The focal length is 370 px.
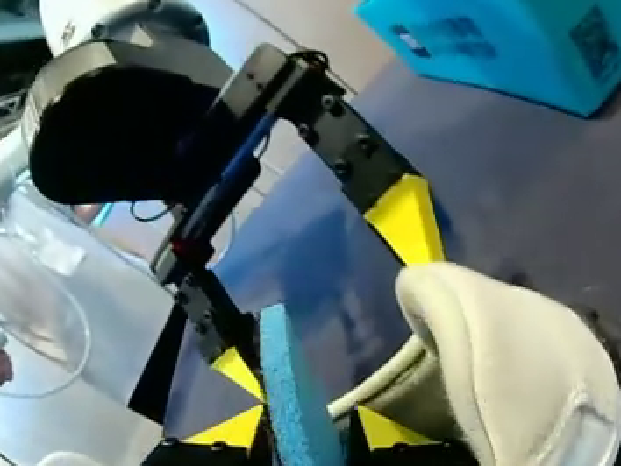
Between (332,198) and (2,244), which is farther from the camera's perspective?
(2,244)

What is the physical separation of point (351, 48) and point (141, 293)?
54.57 inches

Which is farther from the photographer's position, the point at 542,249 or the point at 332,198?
the point at 332,198

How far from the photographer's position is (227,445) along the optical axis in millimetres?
81

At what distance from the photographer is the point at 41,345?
24.59 inches

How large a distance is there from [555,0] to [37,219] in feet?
3.189

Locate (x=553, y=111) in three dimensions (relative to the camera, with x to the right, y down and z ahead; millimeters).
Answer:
(189, -102, 235)

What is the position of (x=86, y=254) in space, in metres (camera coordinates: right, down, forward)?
(-0.527, 0.039, 0.759)

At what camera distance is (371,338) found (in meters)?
0.259

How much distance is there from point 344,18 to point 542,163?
153.2 centimetres

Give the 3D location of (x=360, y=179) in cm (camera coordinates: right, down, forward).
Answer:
(1.9, -2.1, 14.1)

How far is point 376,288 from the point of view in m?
0.293

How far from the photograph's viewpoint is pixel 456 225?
25.9 centimetres

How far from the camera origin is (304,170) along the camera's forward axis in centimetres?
70.7

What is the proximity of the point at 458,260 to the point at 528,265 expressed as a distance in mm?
57

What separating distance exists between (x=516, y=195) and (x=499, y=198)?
0.050 ft

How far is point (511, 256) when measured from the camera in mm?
201

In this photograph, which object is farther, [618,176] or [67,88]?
[618,176]

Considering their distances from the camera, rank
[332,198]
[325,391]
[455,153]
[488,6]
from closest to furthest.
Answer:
[488,6], [325,391], [455,153], [332,198]

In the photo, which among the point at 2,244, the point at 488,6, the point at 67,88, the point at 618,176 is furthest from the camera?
the point at 2,244

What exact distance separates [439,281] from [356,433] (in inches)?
2.04

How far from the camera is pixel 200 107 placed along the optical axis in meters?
0.160

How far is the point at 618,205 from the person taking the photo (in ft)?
0.496
